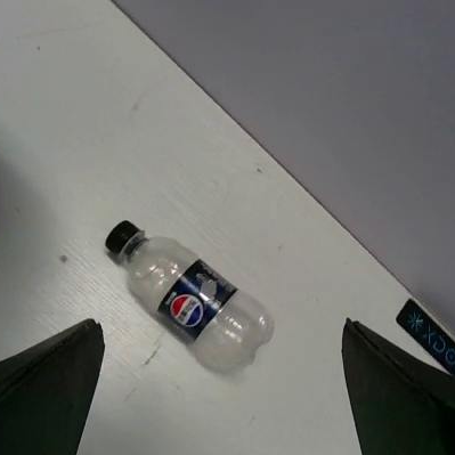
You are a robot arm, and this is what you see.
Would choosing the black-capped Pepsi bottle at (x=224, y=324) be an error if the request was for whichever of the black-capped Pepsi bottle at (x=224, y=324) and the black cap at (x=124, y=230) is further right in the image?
No.
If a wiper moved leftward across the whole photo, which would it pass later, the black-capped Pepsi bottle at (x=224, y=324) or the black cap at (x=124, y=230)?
The black cap.
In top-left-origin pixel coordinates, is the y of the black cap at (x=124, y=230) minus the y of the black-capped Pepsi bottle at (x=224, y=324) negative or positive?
Negative.
